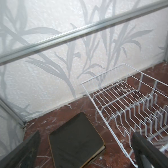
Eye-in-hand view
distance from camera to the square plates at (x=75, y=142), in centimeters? 40.8
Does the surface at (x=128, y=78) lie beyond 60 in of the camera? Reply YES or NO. NO
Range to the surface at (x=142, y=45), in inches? 26.8
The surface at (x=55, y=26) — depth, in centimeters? 47.3
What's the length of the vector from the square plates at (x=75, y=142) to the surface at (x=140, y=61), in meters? 0.716
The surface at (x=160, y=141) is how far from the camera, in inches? 14.6
